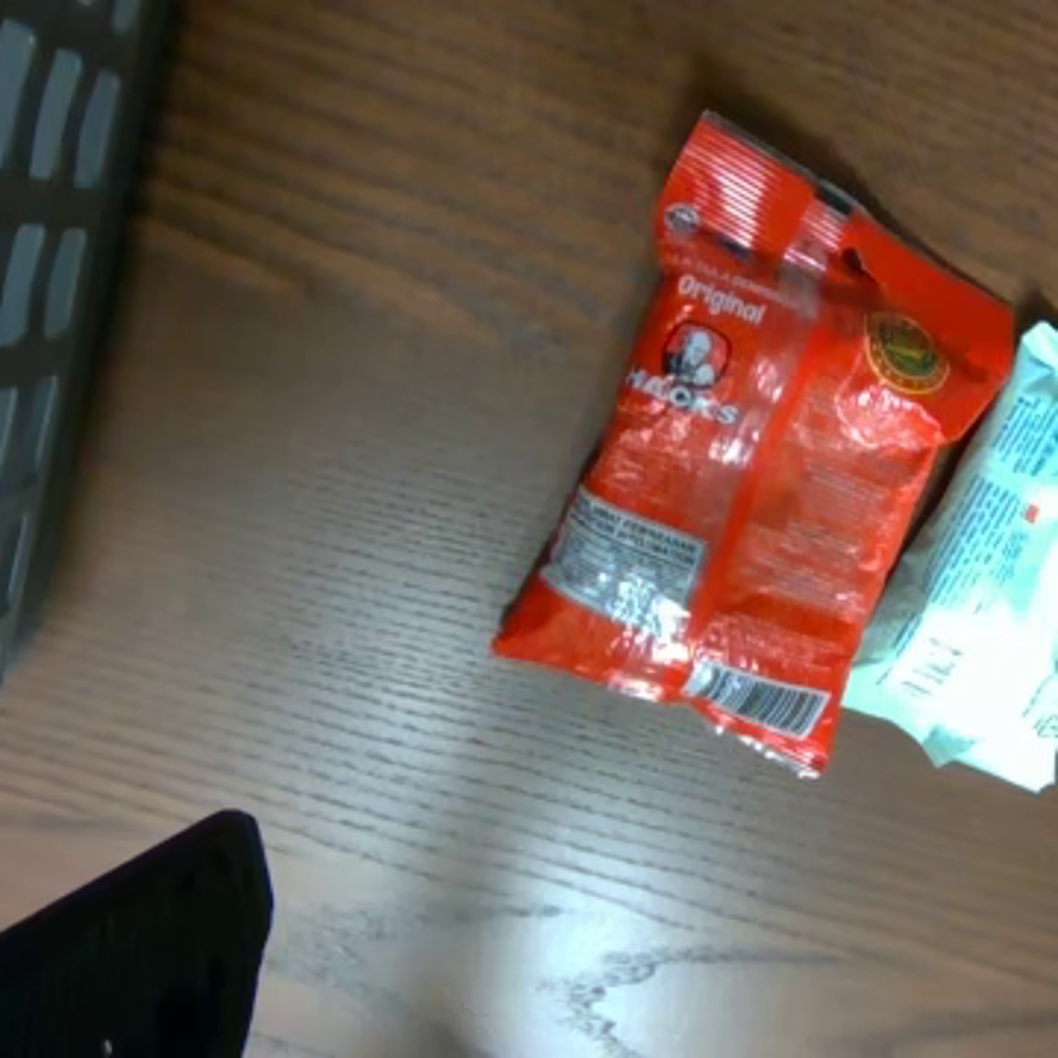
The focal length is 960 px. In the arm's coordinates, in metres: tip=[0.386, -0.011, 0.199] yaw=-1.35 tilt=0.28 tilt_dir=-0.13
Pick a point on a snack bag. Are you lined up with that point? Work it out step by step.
Snack bag: pixel (824, 351)
Spot straight below the gripper: (603, 530)
Error right in the image: about 0.058 m
Error up in the image: about 0.049 m
Image right, in the arm's axes = (cos(yaw), sin(yaw)) = (cos(-1.35), sin(-1.35)) = (0.219, -0.976)
Image up, in the arm's axes = (-sin(yaw), cos(yaw)) = (0.976, 0.219)
Move = error right * image right + error up * image up = 0.058 * (0.219, -0.976) + 0.049 * (0.976, 0.219) = (0.061, -0.046) m
Target = tip + move = (0.386, -0.011) + (0.061, -0.046) = (0.447, -0.057) m
Length of the move = sqrt(0.061^2 + (-0.046)^2) = 0.076 m
Lined up (within 0.02 m)? 0.076 >= 0.02, so no
